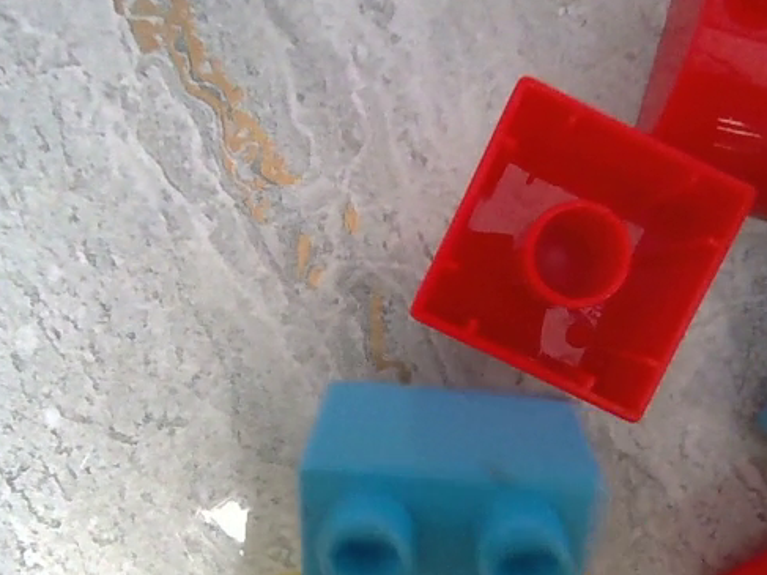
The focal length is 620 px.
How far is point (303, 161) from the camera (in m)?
0.097
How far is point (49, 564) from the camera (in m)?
0.106
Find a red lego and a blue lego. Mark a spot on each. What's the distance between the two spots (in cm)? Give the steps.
Red lego: at (574, 270), depth ≈ 8.0 cm
Blue lego: at (451, 503), depth ≈ 6.5 cm
Difference in the image plane ≈ 3.2 cm
Depth difference = 8.0 − 6.5 = 1.5 cm
Total distance = √(difference in the image plane² + depth difference²) = √(3.2² + 1.5²) = 3.5 cm
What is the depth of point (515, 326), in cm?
8.6
